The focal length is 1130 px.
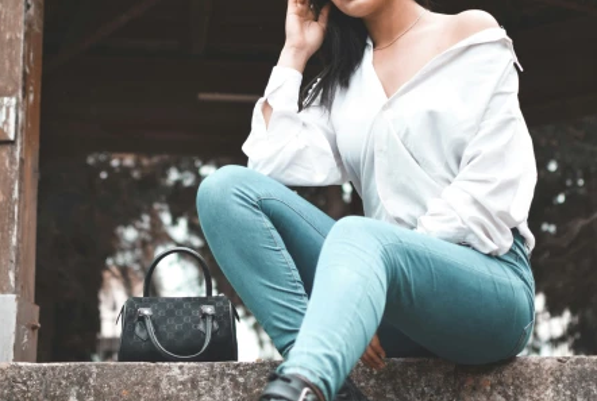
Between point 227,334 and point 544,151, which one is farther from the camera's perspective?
point 544,151

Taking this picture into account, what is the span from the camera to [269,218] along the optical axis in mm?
2685

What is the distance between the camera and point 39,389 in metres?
2.87

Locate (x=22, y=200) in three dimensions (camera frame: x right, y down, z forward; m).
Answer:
(-0.95, 0.00, 3.91)

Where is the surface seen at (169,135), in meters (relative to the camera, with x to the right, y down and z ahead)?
(-0.95, -0.48, 8.37)

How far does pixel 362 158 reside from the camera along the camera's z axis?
2941 millimetres

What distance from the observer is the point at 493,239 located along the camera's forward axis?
260 cm

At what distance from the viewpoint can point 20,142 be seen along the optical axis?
12.9 feet

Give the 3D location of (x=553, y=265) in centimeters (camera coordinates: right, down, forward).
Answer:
(212, 54, 933)

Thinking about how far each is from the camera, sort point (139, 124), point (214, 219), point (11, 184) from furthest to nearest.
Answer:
point (139, 124), point (11, 184), point (214, 219)

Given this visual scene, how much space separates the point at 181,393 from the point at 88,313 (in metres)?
6.35

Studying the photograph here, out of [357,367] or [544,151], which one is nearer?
[357,367]

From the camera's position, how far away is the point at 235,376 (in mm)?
2827

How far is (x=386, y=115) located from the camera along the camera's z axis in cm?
285

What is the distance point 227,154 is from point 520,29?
7.72 feet

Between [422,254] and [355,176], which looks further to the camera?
[355,176]

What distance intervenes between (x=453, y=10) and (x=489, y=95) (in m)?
4.88

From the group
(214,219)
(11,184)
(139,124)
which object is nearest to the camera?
(214,219)

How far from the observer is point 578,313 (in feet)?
31.0

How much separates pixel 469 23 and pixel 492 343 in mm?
822

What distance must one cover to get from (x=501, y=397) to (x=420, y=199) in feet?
1.75

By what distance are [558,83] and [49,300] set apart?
4.12m

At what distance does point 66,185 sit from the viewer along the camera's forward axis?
9.14 meters
